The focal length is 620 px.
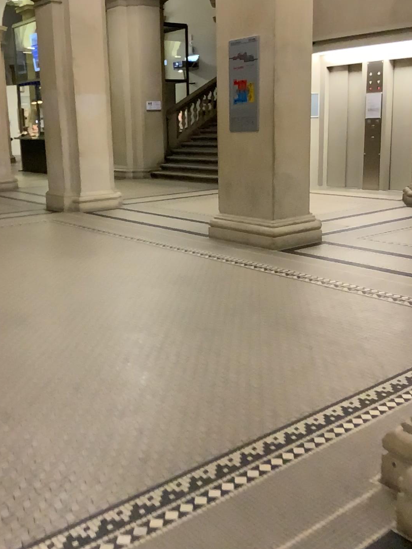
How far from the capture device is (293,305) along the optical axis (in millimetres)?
4274

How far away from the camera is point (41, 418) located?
8.89 feet

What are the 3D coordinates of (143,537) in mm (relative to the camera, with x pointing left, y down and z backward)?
(197, 819, -1970)

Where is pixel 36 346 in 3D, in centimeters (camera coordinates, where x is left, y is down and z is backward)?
(99, 42, -358)

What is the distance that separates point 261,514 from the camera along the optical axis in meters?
2.08

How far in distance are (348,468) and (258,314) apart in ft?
6.03

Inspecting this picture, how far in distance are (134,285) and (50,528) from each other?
9.60 feet

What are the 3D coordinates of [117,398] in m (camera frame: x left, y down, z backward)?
(0.42, 0.58, -2.91)

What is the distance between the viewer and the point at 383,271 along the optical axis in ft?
16.5

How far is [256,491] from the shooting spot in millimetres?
2202

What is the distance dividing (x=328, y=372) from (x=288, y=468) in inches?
36.2

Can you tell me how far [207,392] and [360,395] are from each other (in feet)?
2.32

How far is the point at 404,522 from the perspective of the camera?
196 centimetres

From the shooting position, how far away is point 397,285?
4637 millimetres

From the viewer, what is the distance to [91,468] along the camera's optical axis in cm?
234

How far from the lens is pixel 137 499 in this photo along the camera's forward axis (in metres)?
2.15
